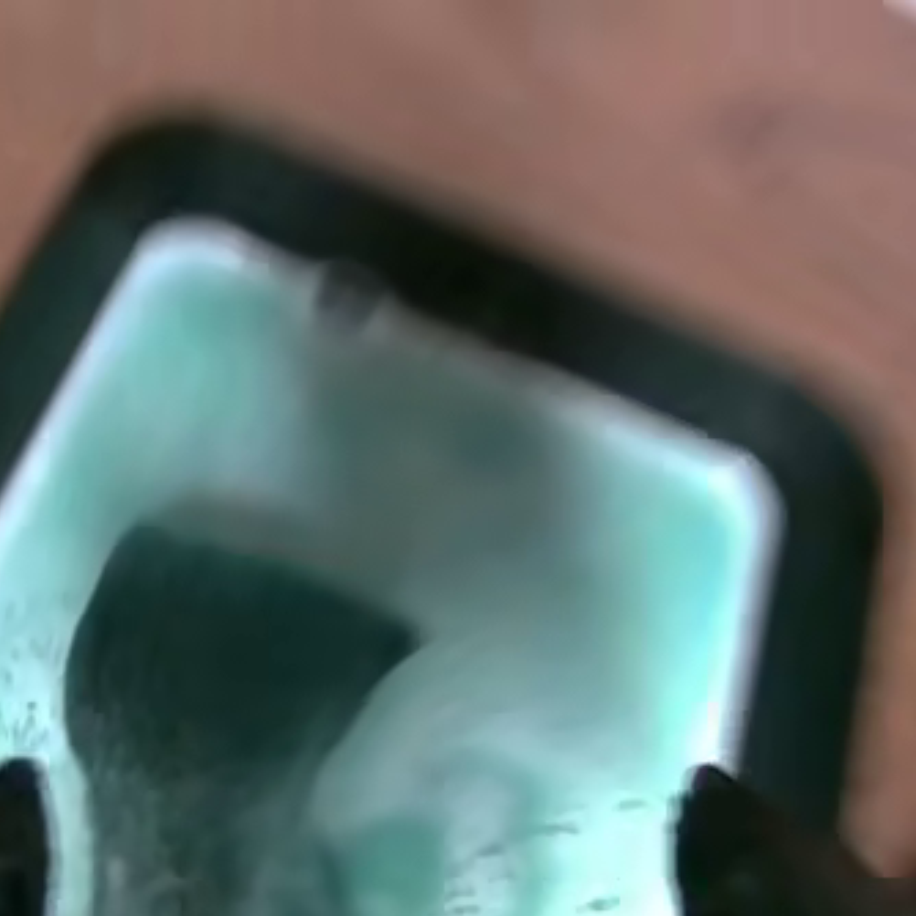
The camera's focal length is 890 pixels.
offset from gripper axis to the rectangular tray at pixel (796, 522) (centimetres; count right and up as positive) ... +10.7, -3.0
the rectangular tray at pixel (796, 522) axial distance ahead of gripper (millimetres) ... 124
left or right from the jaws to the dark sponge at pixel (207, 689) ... left
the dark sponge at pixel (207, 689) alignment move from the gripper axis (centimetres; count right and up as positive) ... -3.3, -4.9
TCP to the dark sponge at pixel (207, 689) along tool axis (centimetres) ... 8.2
